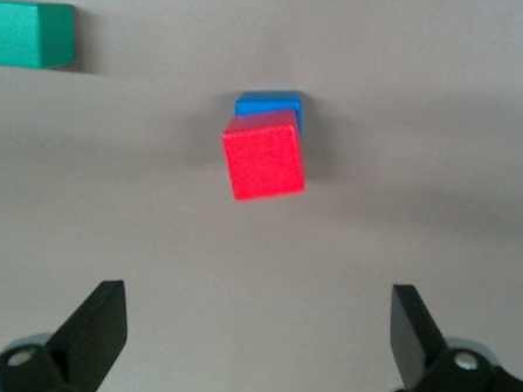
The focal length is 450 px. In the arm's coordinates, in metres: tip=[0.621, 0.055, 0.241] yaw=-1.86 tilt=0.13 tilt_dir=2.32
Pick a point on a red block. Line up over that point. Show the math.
Red block: at (260, 141)
Spot straight below the gripper: (289, 169)
Error right in the image ~ -0.018 m
Error up in the image ~ 0.020 m
Image right, in the arm's axes = (cos(yaw), sin(yaw)) = (cos(-1.86), sin(-1.86)) = (-0.285, -0.958)
Image up, in the arm's axes = (-sin(yaw), cos(yaw)) = (0.958, -0.285)
Move = error right * image right + error up * image up = -0.018 * (-0.285, -0.958) + 0.020 * (0.958, -0.285) = (0.024, 0.012) m
New position = tip + move = (0.621, 0.055) + (0.024, 0.012) = (0.645, 0.067) m
Distance to move = sqrt(0.024**2 + 0.012**2) = 0.027 m
Lined up already (within 0.02 m)? 0.027 >= 0.02, so no
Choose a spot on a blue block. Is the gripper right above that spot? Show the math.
Blue block: at (255, 102)
Spot straight below the gripper: (289, 169)
Error right in the image ~ -0.027 m
Error up in the image ~ 0.039 m
Image right, in the arm's axes = (cos(yaw), sin(yaw)) = (cos(-1.86), sin(-1.86)) = (-0.285, -0.958)
Image up, in the arm's axes = (-sin(yaw), cos(yaw)) = (0.958, -0.285)
Move = error right * image right + error up * image up = -0.027 * (-0.285, -0.958) + 0.039 * (0.958, -0.285) = (0.045, 0.015) m
New position = tip + move = (0.621, 0.055) + (0.045, 0.015) = (0.666, 0.070) m
Distance to move = sqrt(0.045**2 + 0.015**2) = 0.047 m
Lined up (within 0.02 m)? 0.047 >= 0.02, so no
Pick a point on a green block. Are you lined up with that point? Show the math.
Green block: at (21, 34)
Spot straight below the gripper: (289, 169)
Error right in the image ~ -0.201 m
Error up in the image ~ 0.091 m
Image right, in the arm's axes = (cos(yaw), sin(yaw)) = (cos(-1.86), sin(-1.86)) = (-0.285, -0.958)
Image up, in the arm's axes = (-sin(yaw), cos(yaw)) = (0.958, -0.285)
Move = error right * image right + error up * image up = -0.201 * (-0.285, -0.958) + 0.091 * (0.958, -0.285) = (0.144, 0.167) m
New position = tip + move = (0.621, 0.055) + (0.144, 0.167) = (0.765, 0.222) m
Distance to move = sqrt(0.144**2 + 0.167**2) = 0.221 m
Lined up (within 0.02 m)? 0.221 >= 0.02, so no
